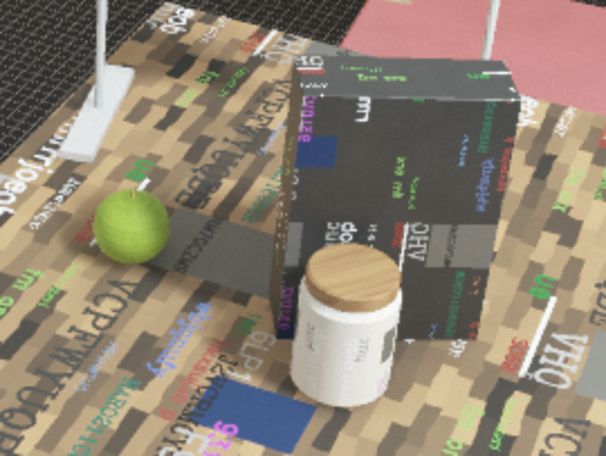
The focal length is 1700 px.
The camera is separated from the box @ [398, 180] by 4 feet.
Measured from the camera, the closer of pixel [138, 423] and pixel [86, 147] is pixel [138, 423].
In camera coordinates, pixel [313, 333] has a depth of 4 feet.
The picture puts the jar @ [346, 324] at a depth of 4 feet.
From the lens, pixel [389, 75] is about 4 feet away.
